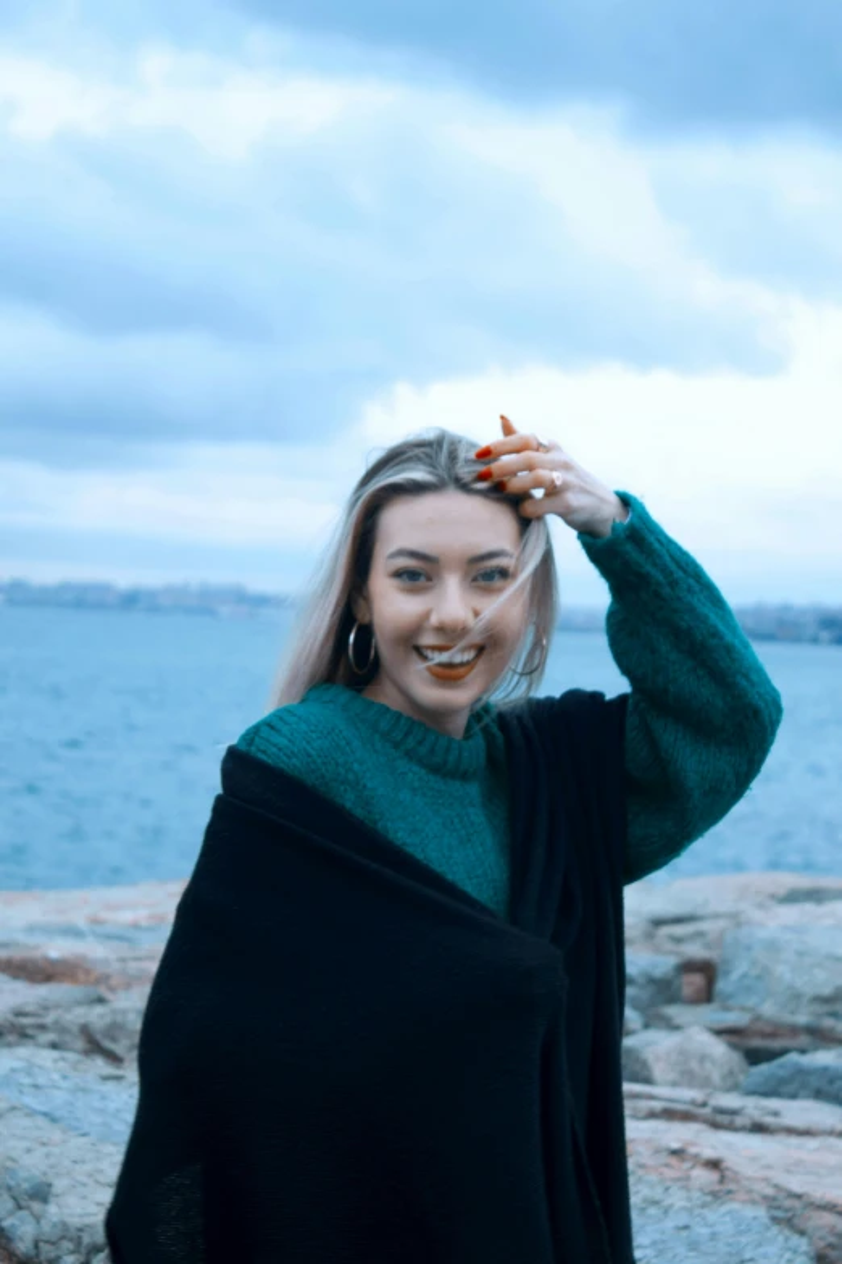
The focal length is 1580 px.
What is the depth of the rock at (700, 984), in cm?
610.9
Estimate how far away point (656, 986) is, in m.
5.86
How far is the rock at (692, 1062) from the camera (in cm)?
477.3
